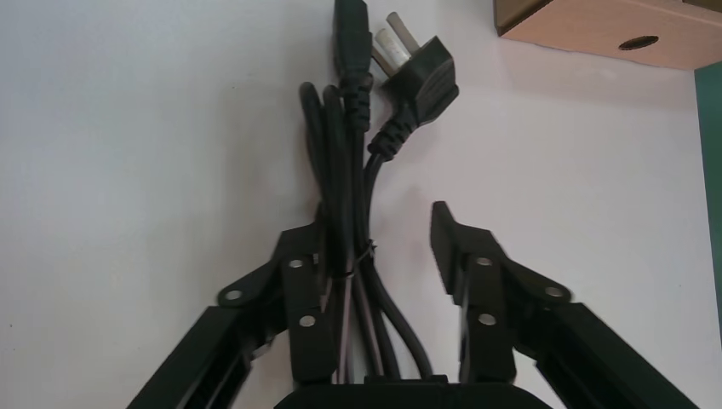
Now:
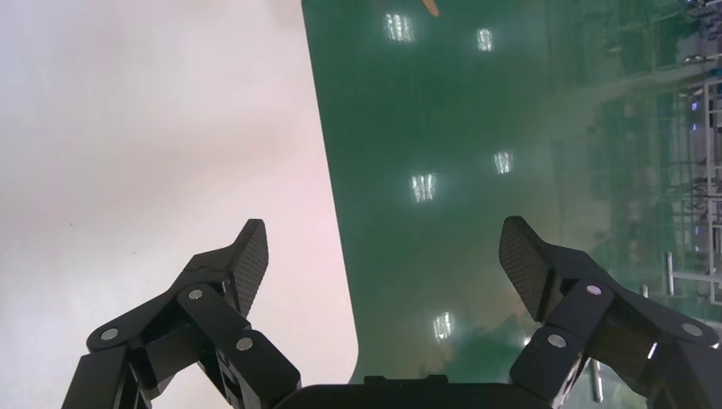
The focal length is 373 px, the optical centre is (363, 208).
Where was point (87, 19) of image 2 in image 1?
[505, 177]
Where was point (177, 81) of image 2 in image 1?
[579, 248]
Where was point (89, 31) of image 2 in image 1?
[506, 193]
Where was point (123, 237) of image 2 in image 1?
out of view
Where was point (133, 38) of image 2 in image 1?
[542, 196]
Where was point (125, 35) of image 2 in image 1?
[536, 193]
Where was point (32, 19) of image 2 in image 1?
[462, 184]
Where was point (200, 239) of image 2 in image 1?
out of view
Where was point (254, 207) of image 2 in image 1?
out of view
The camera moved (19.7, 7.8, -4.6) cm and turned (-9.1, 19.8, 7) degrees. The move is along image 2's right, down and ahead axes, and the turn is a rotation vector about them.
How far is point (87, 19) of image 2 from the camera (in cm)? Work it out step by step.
In image 1: (505, 177)
Lens distortion: small
Without the rotation = (505, 177) rotated by (9.1, -19.8, -7) degrees = (364, 111)
Parallax in x = 364 - 87 = 277 px
Pixels from centre = 364 - 363 = 1 px
Depth = (focal length * move right - pixels from centre * move ahead) / parallax = (373 * 19.7 - 1 * (-4.6)) / 277 = (7348.1 - (-4.6)) / 277 = 7352.7 / 277 = 26.5 cm
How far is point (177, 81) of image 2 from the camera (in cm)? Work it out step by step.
In image 1: (579, 248)
Lens distortion: small
Without the rotation = (579, 248) rotated by (9.1, -19.8, -7) degrees = (430, 171)
Parallax in x = 430 - 177 = 253 px
Pixels from centre = 430 - 363 = 67 px
Depth = (focal length * move right - pixels from centre * move ahead) / parallax = (373 * 19.7 - 67 * (-4.6)) / 253 = (7348.1 - (-308.2)) / 253 = 7656.3 / 253 = 30.3 cm
